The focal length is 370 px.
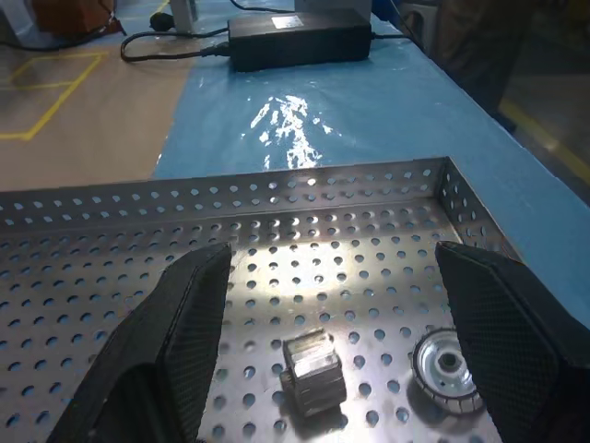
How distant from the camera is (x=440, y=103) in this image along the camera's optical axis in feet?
1.339

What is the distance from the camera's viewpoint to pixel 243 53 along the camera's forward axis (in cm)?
49.9

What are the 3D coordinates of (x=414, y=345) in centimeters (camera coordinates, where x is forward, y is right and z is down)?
(19.7, 6.6, 6.7)

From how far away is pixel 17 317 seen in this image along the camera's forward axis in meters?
0.227

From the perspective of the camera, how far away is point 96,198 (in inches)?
10.33

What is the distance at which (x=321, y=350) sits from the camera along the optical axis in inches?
6.89

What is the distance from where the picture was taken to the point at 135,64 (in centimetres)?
56.3

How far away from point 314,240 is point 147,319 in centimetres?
19.6

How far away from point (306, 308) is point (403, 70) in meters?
0.401

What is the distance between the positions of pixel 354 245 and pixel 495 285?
177 mm

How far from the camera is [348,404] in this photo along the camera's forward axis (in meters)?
0.177

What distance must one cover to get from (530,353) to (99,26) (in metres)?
0.850

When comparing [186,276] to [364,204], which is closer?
[186,276]

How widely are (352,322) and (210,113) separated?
30.7 cm

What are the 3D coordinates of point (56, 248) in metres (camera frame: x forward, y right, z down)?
(0.266, -0.177, 0.019)

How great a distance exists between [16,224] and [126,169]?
0.339ft

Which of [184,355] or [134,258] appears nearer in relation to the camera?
[184,355]

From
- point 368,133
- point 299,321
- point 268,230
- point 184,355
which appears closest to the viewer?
point 184,355

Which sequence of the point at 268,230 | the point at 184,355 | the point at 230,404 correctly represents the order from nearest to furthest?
the point at 184,355
the point at 230,404
the point at 268,230

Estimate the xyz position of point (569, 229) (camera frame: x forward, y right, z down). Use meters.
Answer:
(0.249, 0.193, 0.005)

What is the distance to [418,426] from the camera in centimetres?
16.7

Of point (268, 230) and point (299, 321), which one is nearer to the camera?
point (299, 321)

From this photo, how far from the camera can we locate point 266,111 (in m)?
0.411
